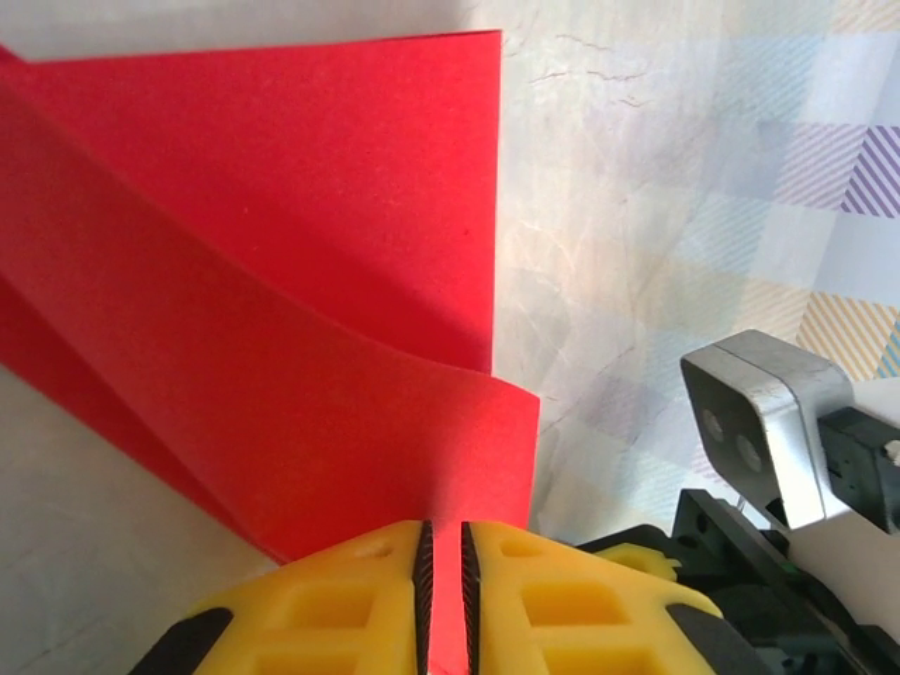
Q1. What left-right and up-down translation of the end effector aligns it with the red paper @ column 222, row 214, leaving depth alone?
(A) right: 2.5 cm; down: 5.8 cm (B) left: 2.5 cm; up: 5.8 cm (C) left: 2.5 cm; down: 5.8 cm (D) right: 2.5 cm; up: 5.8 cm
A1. B

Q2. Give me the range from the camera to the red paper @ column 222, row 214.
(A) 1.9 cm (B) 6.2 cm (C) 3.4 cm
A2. B

